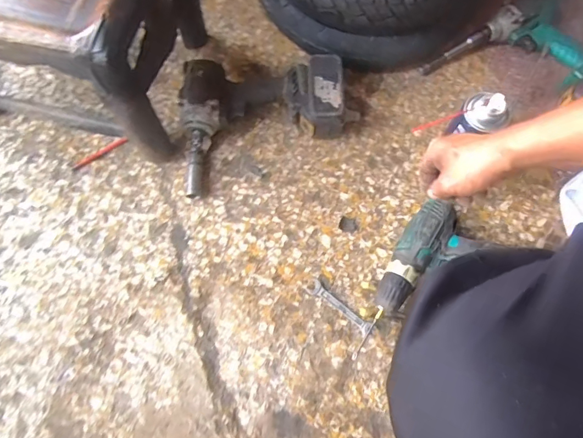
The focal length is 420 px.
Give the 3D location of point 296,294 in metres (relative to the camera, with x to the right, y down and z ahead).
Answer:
(0.007, 0.108, 0.603)

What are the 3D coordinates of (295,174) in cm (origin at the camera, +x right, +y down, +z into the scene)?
(0.6, -7.0, 65.7)

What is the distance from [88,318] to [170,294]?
117 mm

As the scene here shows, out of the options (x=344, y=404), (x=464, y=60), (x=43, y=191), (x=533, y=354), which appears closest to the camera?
(x=533, y=354)

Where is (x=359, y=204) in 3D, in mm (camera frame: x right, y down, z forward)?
(105, -22, 643)

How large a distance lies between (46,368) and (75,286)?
0.11 m

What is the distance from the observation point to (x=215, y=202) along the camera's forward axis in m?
0.64

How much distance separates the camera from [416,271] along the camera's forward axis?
1.816 ft

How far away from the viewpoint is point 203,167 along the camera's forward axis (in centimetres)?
64.1

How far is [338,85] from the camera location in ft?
2.03

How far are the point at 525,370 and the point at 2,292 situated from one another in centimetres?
65.6

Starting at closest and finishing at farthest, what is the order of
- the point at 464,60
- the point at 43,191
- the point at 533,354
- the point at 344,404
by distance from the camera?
the point at 533,354, the point at 344,404, the point at 43,191, the point at 464,60

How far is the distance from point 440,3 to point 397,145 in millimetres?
209

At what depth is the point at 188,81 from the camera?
623 mm

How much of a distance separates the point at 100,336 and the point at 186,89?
14.68 inches

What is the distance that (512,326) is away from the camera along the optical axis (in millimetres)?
225

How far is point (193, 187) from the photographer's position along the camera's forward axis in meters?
0.63

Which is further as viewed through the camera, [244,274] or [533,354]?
[244,274]

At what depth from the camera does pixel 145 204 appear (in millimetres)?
639

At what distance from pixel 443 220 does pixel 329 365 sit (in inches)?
10.05

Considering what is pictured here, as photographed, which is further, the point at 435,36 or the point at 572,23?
the point at 572,23

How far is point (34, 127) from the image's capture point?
667 mm
